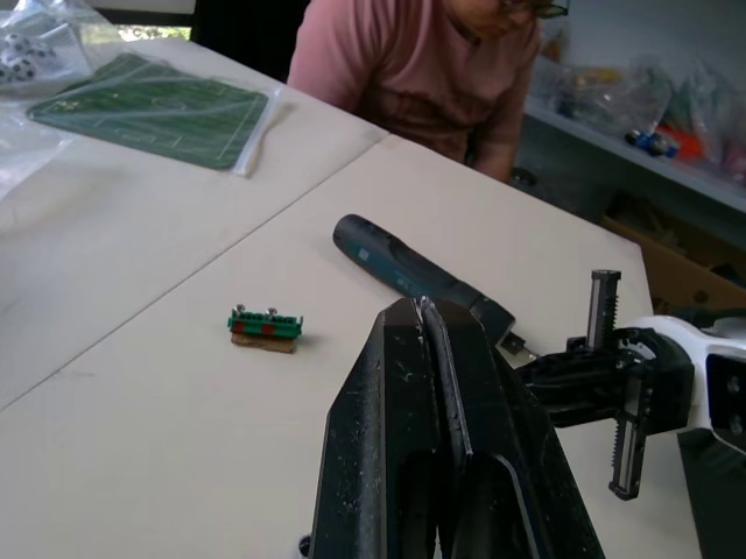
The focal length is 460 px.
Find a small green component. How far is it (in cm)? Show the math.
Location: (245, 323)
Opposite edges: (229, 318), (301, 326)
Size in the image = sqrt((301 - 229)^2 + (326 - 318)^2) = 72 px
True size ≈ 4.6 cm
Distance from the camera = focal length * true size / size in the image = 460 * 4.6 / 72 = 29.4 cm
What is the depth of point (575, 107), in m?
1.272
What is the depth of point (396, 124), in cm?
79.4
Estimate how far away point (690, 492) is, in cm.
30.4
